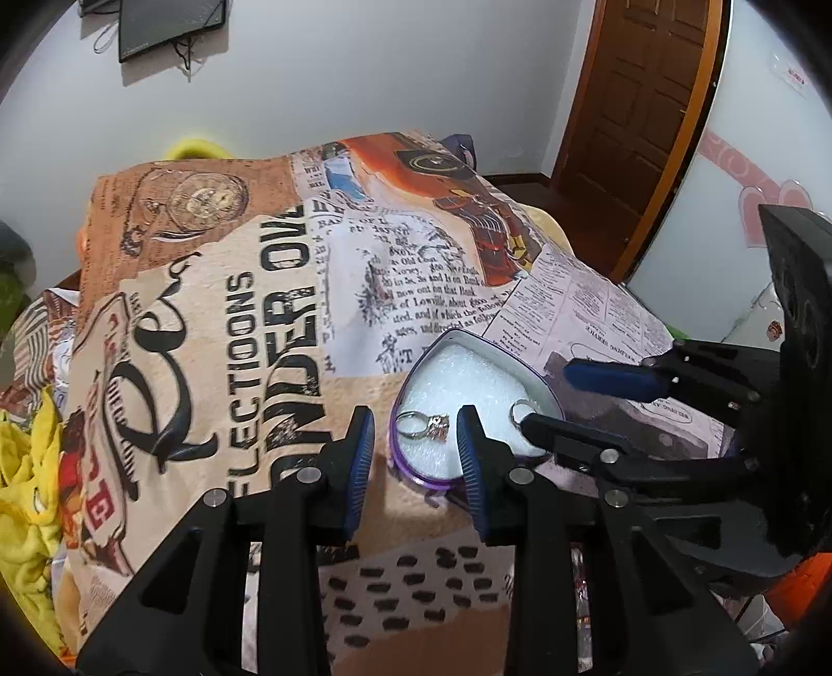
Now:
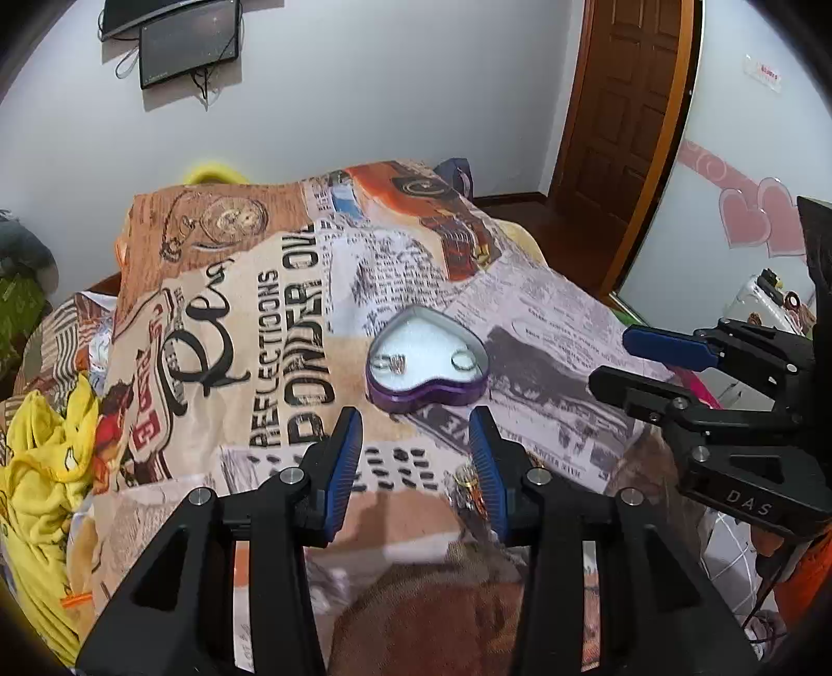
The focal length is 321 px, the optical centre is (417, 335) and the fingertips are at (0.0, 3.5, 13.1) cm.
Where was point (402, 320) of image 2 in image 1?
[435, 351]
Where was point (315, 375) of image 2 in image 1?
[313, 449]
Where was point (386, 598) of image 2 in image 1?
out of view
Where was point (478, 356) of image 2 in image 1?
[545, 409]
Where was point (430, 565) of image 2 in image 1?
out of view
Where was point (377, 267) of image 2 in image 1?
[393, 266]
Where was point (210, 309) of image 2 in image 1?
[161, 333]
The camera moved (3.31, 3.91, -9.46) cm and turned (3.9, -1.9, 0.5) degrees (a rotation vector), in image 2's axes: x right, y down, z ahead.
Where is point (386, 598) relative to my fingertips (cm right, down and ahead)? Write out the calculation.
Same point in image 1: out of view, so can't triangulate
Depth by eye ≈ 12.5 cm
Right of the camera ≈ -1.6 cm
Down from the camera ≈ 13.8 cm
From the fingertips = (right, down, depth) − fingertips = (-1.6, 13.8, 12.5) − (0.0, 3.5, 13.1) = (-1.6, 10.3, -0.6) cm
Would the fingertips close on that exact spot? no
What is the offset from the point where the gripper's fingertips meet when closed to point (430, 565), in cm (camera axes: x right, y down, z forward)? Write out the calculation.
Same point in image 1: out of view, so can't triangulate
Depth by eye ≈ 14.4 cm
Right of the camera ≈ 0.7 cm
Down from the camera ≈ 12.8 cm
From the fingertips = (right, down, depth) − fingertips = (0.7, 12.8, 14.4) − (0.0, 3.5, 13.1) = (0.7, 9.3, 1.3) cm
Would the fingertips close on that exact spot? no
